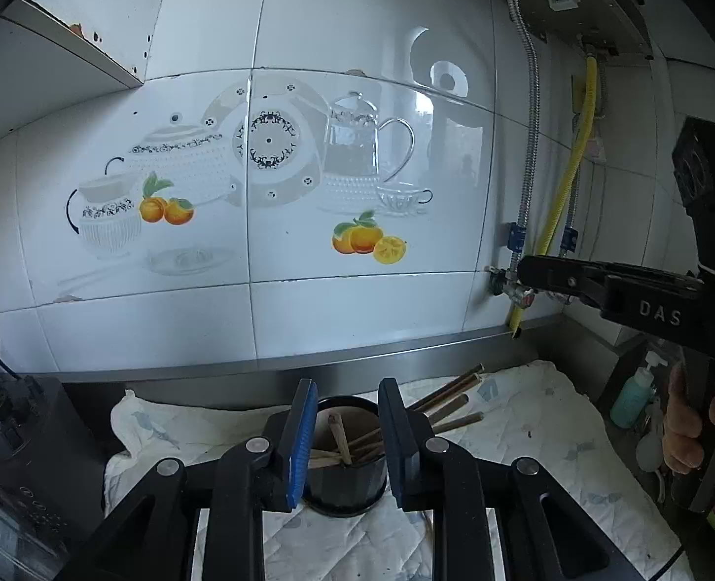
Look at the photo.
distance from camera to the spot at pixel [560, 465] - 12.9 in
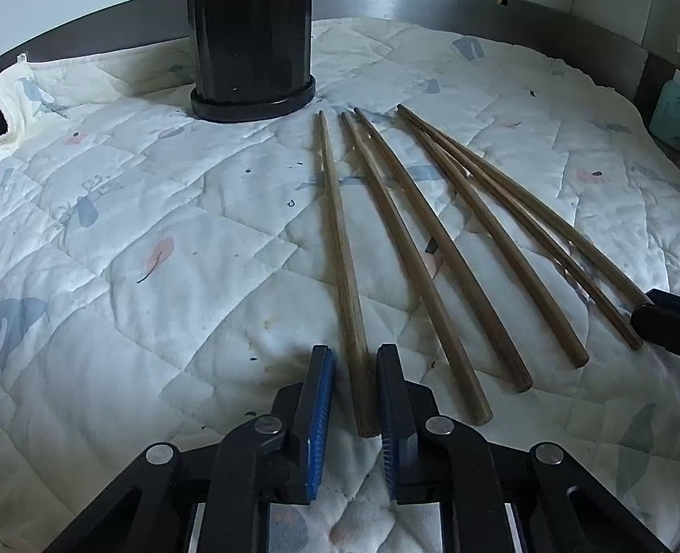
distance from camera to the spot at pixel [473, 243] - 6.7 in
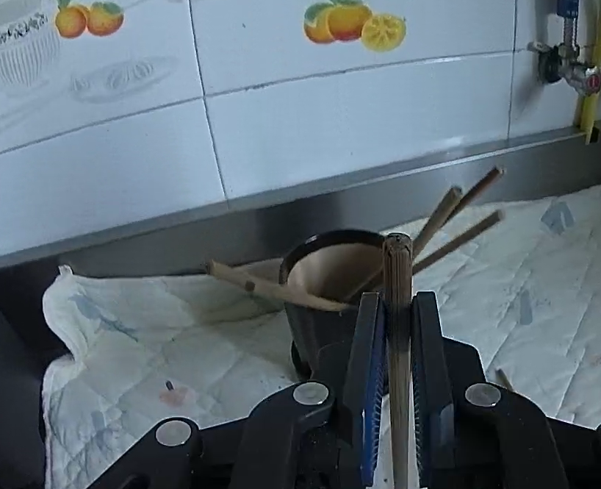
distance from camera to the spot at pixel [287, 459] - 2.7 in
